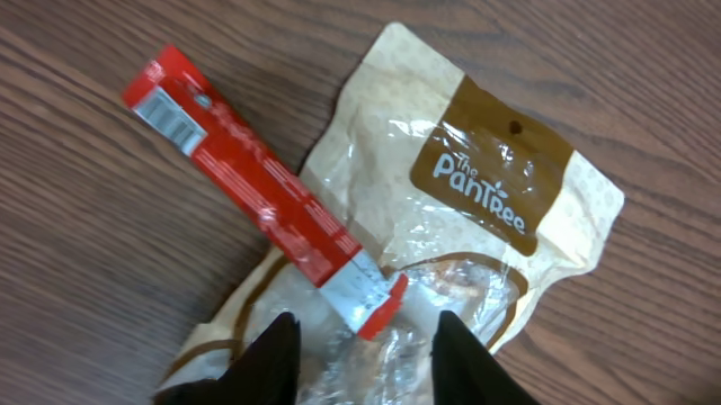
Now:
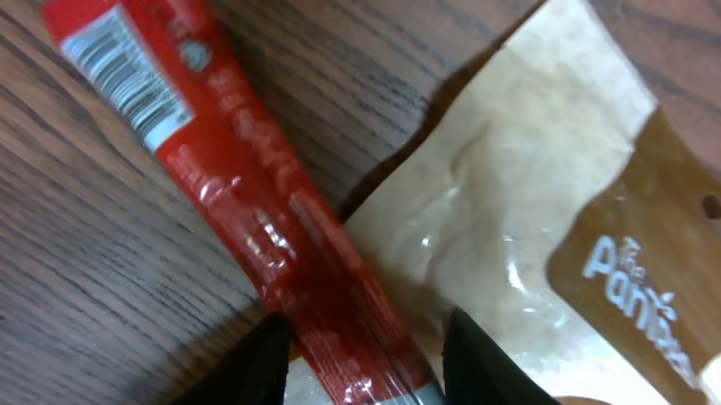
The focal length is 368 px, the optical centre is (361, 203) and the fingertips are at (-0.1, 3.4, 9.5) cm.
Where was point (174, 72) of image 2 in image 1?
[192, 112]
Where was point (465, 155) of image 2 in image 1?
[353, 125]
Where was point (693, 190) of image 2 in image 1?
[501, 120]
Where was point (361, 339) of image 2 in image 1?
[317, 235]
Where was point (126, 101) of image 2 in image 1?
[170, 130]
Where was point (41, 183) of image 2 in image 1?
[127, 186]
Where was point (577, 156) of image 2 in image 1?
[414, 112]
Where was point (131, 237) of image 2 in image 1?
[180, 210]
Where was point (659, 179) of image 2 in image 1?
[471, 115]
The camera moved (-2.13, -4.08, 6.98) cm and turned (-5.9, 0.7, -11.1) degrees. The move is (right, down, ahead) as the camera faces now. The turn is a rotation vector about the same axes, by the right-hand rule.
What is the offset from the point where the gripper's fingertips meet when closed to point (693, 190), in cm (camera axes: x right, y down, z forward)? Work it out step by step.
In image 1: (501, 120)
Lens distortion: small
Corrected for the turn = (501, 120) rotated by (5.9, -0.7, 11.1) degrees = (517, 109)
Shift in x = 517 − 693 = -176 px
Pixels from centre = 517 − 361 = 156 px
Depth = (focal length × move right − pixels from centre × move ahead) / shift = (368 × (-2.13) − 156 × 6.98) / (-176) = (-783.84 − 1088.88) / (-176) = -1872.72 / (-176) = 10.6 cm
Right of the camera = (x − centre x) × depth / focal length = (693 − 361) × 10.6 / 368 = 9.6 cm
Down from the camera = (y − centre y) × depth / focal length = (190 − 203) × 10.6 / 368 = -0.4 cm
Offset = (right, down, depth) − fingertips = (9.6, -0.4, 10.6) − (-0.1, 3.4, 9.5) = (9.7, -3.8, 1.1) cm
If I closed now, would that point be between the fingertips? no
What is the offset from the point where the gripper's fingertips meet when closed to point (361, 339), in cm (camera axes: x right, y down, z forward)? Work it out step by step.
In image 1: (317, 235)
Lens distortion: small
Corrected for the turn = (317, 235) rotated by (5.9, -0.7, 11.1) degrees = (311, 188)
Shift in y = 188 − 339 = -151 px
Pixels from centre = 188 − 203 = -15 px
Depth = (focal length × move down − pixels from centre × move ahead) / shift = (368 × (-4.08) − (-15) × 6.98) / (-151) = (-1501.44 − (-104.7)) / (-151) = -1396.74 / (-151) = 9.2 cm
Right of the camera = (x − centre x) × depth / focal length = (361 − 361) × 9.2 / 368 = 0.0 cm
Down from the camera = (y − centre y) × depth / focal length = (339 − 203) × 9.2 / 368 = 3.4 cm
Offset = (right, down, depth) − fingertips = (0.0, 3.4, 9.2) − (-0.1, 3.4, 9.5) = (0.1, 0.0, -0.3) cm
If I closed now, would that point be between the fingertips? yes
